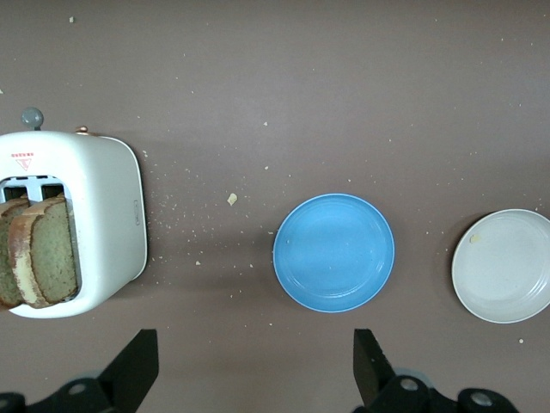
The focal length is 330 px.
[request] What's the camera depth reading for the blue plate @ x=333, y=252? Answer in cm.
[reply] About 55.7 cm.
[request] Is the beige plate @ x=503, y=265 at less than 100 cm from the camera? True or false?
[reply] True.
[request] If I drew a straight line from the beige plate @ x=503, y=265 to the blue plate @ x=333, y=252, how long would it be? Answer in cm.
[reply] About 29.7 cm.
